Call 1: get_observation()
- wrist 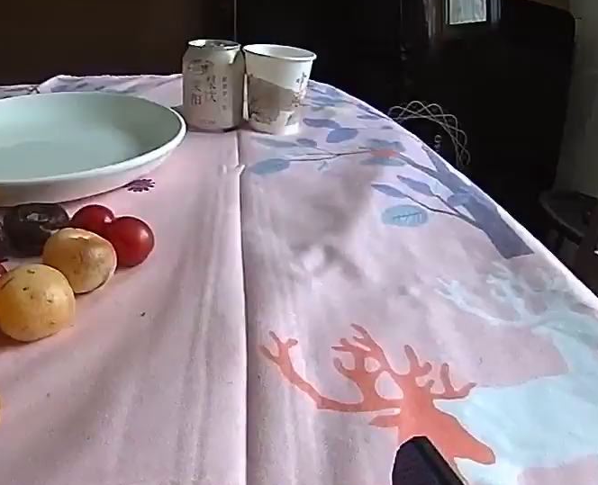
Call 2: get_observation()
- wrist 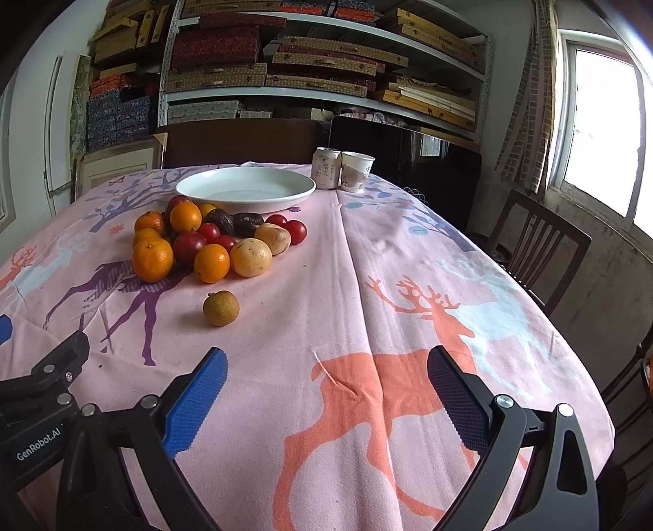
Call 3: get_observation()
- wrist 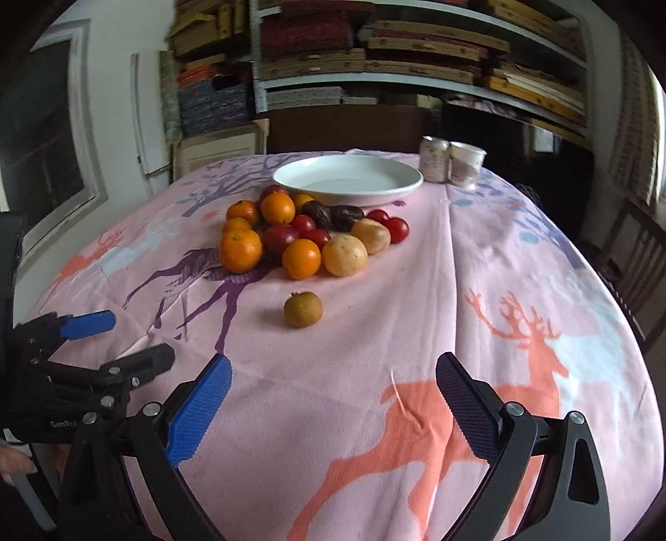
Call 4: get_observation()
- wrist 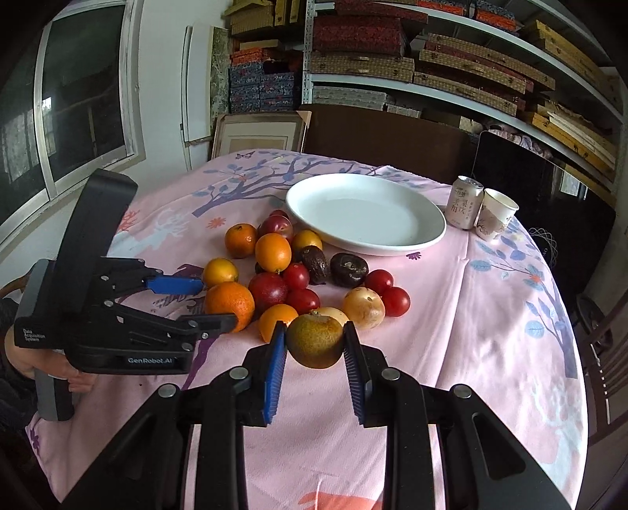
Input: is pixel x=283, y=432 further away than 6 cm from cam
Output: yes
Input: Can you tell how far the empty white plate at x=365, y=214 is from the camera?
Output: It's 39.6 cm away.
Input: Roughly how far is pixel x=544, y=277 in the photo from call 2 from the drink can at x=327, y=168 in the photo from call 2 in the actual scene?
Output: Straight line: 91.1 cm.
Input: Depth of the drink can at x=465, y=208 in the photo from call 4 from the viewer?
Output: It's about 36.6 cm away.
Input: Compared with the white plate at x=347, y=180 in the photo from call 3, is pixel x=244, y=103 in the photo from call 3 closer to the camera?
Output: no
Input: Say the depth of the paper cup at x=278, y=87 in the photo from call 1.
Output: It's roughly 54.3 cm from the lens.
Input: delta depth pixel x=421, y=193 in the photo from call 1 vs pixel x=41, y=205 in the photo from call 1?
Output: Around 10.7 cm, I think.
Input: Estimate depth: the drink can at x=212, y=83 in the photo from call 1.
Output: Approximately 54.3 cm.
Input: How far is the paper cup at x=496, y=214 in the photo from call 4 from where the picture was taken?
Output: Looks like 32.5 cm.
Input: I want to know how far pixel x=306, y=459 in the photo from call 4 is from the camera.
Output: That's 12.9 cm.
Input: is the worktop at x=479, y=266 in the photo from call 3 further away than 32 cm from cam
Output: no
